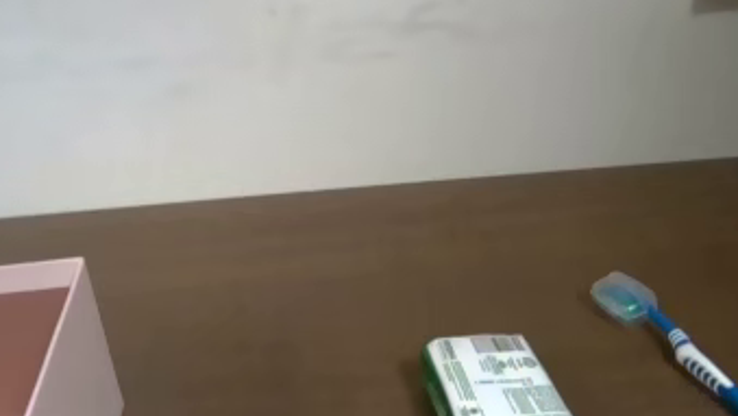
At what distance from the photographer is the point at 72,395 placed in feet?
0.937

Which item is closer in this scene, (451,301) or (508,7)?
(451,301)

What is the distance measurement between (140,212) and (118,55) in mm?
132

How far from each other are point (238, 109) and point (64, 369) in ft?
1.161

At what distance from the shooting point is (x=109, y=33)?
0.560m

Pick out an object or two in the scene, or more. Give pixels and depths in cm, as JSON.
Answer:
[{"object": "packet", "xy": [503, 412], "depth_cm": 31.9}]

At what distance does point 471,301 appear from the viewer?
459 millimetres

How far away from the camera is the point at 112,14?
21.83 inches

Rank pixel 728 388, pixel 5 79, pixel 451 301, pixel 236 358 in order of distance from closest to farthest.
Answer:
pixel 728 388
pixel 236 358
pixel 451 301
pixel 5 79

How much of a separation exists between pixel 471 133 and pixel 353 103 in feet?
0.352

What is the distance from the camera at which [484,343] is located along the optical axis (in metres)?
0.368

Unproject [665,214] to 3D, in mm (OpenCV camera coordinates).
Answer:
(226, 6, 564)

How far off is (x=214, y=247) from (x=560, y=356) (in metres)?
0.271

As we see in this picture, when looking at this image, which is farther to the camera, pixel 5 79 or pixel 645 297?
pixel 5 79

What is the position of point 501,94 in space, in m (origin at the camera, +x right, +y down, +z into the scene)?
(0.111, -0.094, 0.622)

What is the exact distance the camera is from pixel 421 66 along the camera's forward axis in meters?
0.604

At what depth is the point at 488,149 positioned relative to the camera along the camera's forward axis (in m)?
0.641

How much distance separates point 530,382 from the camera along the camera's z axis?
33.9cm
